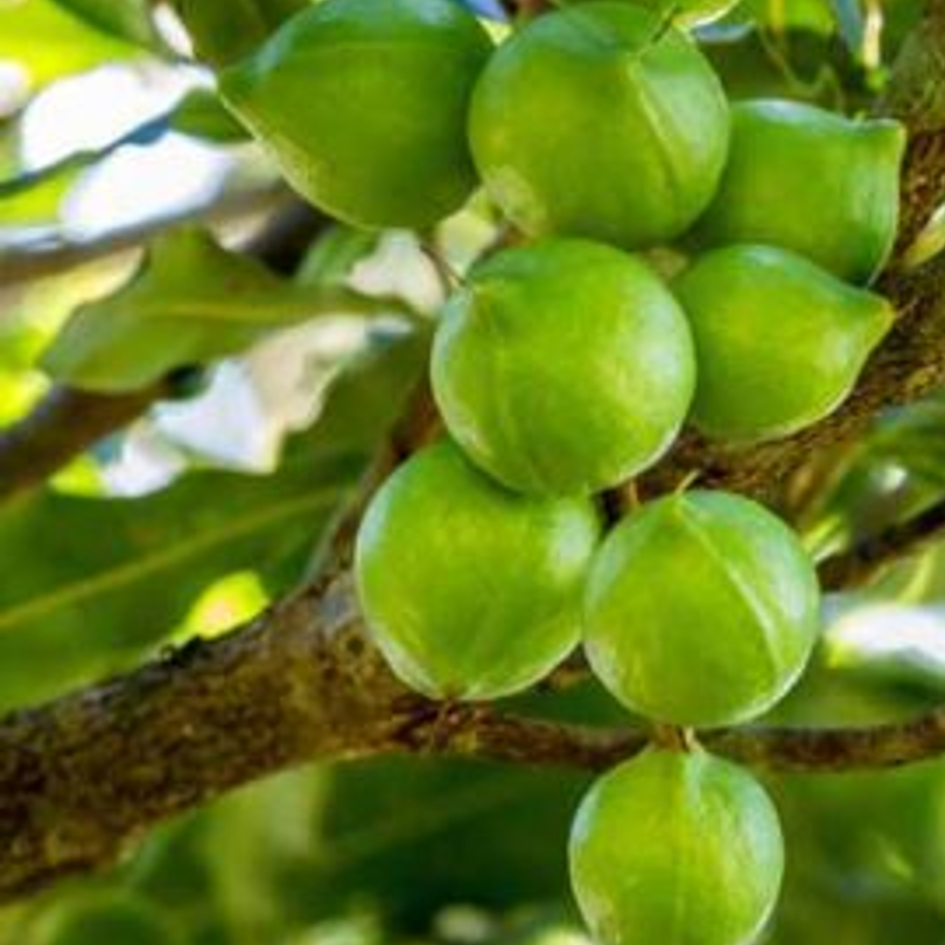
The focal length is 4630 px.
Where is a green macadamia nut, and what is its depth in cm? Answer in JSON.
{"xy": [369, 103], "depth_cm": 55.0}
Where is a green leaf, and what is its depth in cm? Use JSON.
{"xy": [187, 313], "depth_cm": 73.6}
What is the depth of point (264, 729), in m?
0.625
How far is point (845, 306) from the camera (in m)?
0.539
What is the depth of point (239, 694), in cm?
62.5
